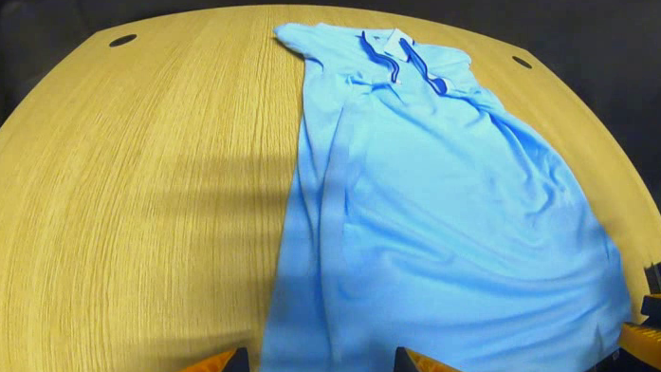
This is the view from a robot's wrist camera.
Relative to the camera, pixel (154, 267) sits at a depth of 7.2 in.
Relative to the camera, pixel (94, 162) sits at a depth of 9.1 in.
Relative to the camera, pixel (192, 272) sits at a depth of 7.3 in.
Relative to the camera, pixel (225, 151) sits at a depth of 10.1 in.
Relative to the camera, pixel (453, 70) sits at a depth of 15.7 in.
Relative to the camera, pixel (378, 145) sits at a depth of 10.9 in.
